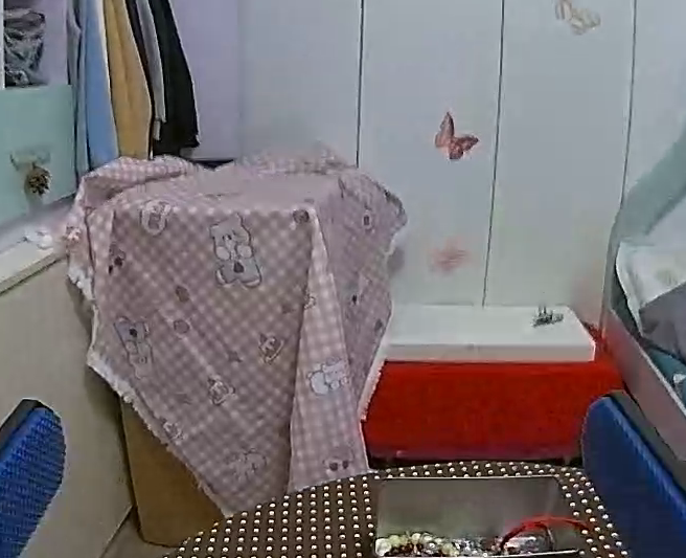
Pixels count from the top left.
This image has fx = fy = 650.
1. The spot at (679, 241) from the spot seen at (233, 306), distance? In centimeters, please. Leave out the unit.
136
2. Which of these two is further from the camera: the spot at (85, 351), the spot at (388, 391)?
spot at (388, 391)
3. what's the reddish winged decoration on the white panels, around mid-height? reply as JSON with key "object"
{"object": "butterfly"}
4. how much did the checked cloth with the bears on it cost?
can't tell from the photo
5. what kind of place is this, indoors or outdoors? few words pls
indoors, a cluttered room
